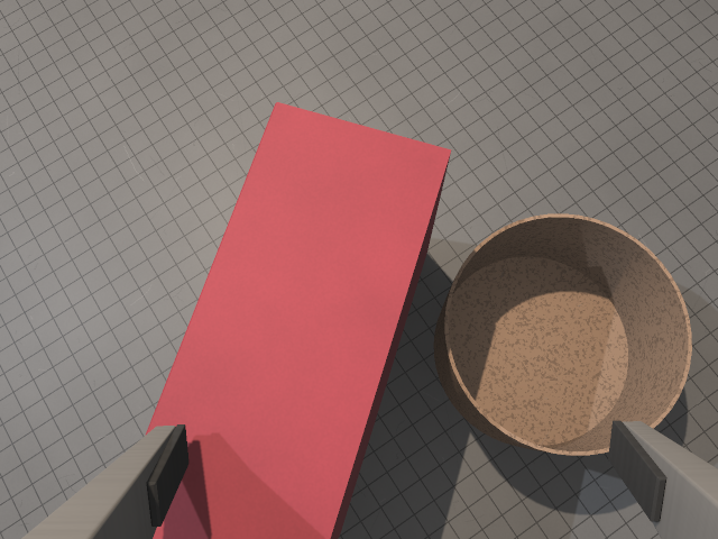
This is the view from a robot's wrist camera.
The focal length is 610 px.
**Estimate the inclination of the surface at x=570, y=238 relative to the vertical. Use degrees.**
roughly 0 degrees

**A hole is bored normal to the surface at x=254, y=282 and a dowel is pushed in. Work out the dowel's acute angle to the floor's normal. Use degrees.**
roughly 0 degrees

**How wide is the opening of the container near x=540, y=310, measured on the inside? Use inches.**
roughly 3.1 inches

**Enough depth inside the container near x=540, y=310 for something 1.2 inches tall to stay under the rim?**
yes

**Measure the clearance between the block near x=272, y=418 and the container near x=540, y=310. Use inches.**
roughly 0.5 inches

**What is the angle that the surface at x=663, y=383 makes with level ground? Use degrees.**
roughly 90 degrees

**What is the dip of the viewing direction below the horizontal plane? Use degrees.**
roughly 75 degrees

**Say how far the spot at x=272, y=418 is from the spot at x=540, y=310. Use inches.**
roughly 5.6 inches

